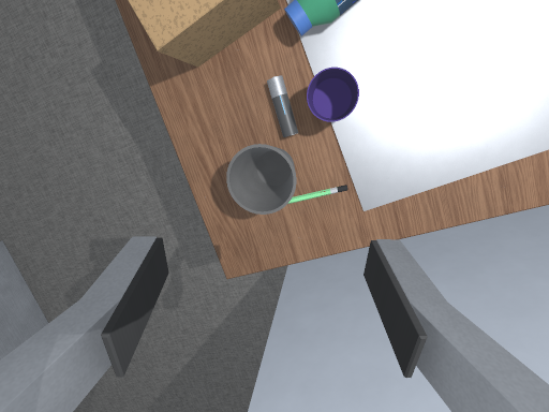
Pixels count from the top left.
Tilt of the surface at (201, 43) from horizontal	90 deg
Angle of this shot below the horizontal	71 deg
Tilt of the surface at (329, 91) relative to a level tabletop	0 deg
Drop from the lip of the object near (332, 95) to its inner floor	5.2 centimeters
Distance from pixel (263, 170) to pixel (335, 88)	12.4 centimeters
